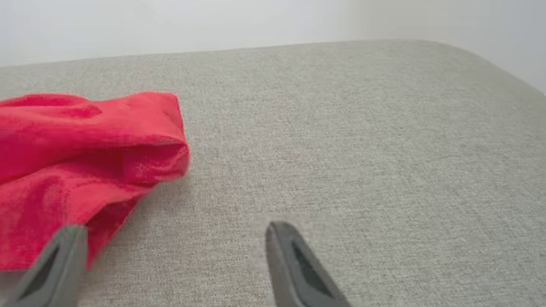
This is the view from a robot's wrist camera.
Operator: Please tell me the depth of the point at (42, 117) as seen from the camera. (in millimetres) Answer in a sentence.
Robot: In this image, the depth of the point at (42, 117) is roughly 171 mm.
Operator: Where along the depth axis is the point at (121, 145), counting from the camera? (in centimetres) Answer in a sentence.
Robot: The distance between the lens and the point at (121, 145) is 18.6 cm.
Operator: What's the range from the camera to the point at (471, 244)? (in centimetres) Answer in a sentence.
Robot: The camera sees the point at (471, 244) at a depth of 22.5 cm.
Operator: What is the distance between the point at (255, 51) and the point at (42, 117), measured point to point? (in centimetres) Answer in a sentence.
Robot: The real-world distance between the point at (255, 51) and the point at (42, 117) is approximately 28.7 cm.
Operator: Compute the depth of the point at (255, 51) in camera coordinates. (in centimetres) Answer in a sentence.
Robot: The point at (255, 51) sits 43.7 cm from the camera.
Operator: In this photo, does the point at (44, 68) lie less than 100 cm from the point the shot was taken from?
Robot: yes
